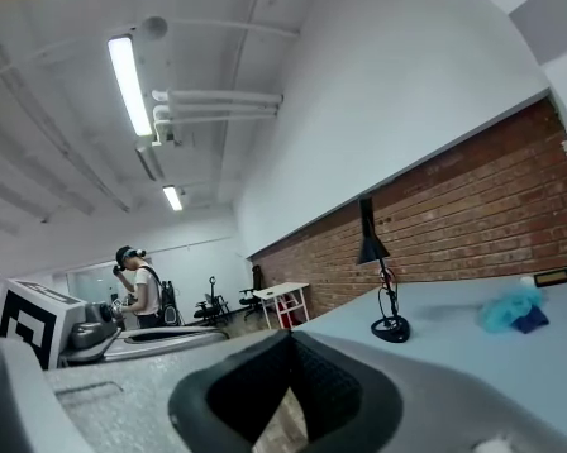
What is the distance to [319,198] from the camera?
64.27 inches

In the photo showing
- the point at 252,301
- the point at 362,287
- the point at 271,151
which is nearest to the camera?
the point at 362,287

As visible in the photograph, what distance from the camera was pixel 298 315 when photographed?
2.78 m

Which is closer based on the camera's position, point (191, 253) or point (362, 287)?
point (362, 287)

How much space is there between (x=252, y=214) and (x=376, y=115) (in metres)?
2.87

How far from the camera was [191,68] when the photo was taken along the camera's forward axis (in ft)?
5.41

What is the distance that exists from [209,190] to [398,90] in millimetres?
4452

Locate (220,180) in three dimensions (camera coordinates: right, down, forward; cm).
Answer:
(-133.0, -98.9, 392.7)

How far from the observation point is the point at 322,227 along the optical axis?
1.90 meters

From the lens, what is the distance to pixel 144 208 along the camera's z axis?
14.842 feet

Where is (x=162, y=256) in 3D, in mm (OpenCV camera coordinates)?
(-3120, 739, 4431)

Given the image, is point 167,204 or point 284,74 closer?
point 284,74

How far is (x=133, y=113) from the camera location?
147.3cm

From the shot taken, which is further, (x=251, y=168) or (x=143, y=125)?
(x=251, y=168)

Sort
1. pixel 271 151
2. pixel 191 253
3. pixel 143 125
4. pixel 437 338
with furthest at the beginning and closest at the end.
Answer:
pixel 191 253 > pixel 271 151 > pixel 143 125 > pixel 437 338

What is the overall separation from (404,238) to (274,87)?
2.11m

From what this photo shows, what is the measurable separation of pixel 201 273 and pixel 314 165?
13.953ft

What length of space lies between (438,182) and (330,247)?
113.5cm

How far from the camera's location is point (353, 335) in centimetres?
68.7

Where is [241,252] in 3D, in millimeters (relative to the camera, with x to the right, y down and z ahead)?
(-1167, 708, 5146)

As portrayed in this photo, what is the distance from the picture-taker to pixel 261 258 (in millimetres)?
4128

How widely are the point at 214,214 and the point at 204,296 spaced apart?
2224mm

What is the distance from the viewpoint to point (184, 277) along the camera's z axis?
4.49m
